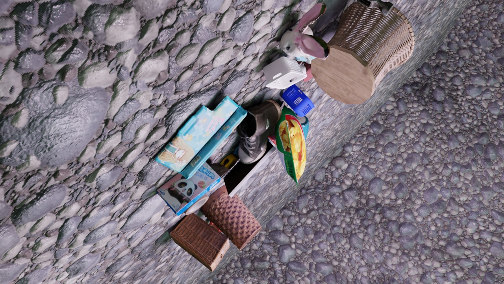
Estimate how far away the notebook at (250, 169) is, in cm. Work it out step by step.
Opposite edges: (270, 143), (227, 190)
Actual size ≈ 21.3 cm
Size in pixels = √((270 - 227)² + (190 - 143)²) = 64 px
Focal length ≈ 360 px
Depth = focal length · actual size / size in pixels = 360 · 21.3 / 64 = 119.8 cm
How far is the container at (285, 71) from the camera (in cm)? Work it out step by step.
Opposite edges: (263, 73), (306, 73)
Actual size ≈ 11.1 cm
Size in pixels = 306 - 263 = 43 px
Depth = focal length · actual size / size in pixels = 360 · 11.1 / 43 = 92.9 cm
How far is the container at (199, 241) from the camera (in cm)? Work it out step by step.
Opposite edges: (178, 223), (222, 258)
Actual size ≈ 20.0 cm
Size in pixels = √((222 - 178)² + (258 - 223)²) = 56 px
Depth = focal length · actual size / size in pixels = 360 · 20.0 / 56 = 128.6 cm
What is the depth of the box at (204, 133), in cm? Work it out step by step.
Opposite edges: (232, 100), (170, 169)
Actual size ≈ 22.9 cm
Size in pixels = √((232 - 170)² + (169 - 100)²) = 93 px
Depth = focal length · actual size / size in pixels = 360 · 22.9 / 93 = 88.6 cm
